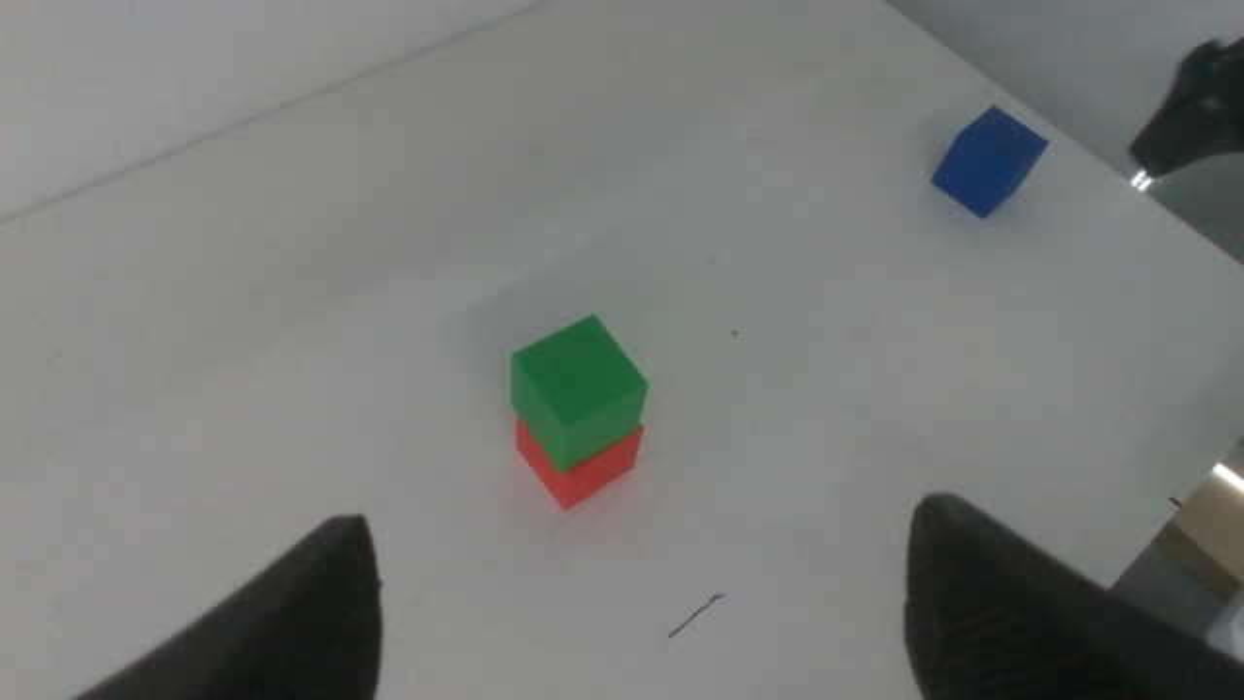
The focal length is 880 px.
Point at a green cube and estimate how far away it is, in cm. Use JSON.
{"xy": [576, 380], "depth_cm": 43.9}
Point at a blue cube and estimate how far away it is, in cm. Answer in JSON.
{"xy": [996, 152], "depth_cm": 64.0}
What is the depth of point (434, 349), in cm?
57.0
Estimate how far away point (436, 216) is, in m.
0.64
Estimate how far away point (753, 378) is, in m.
0.59
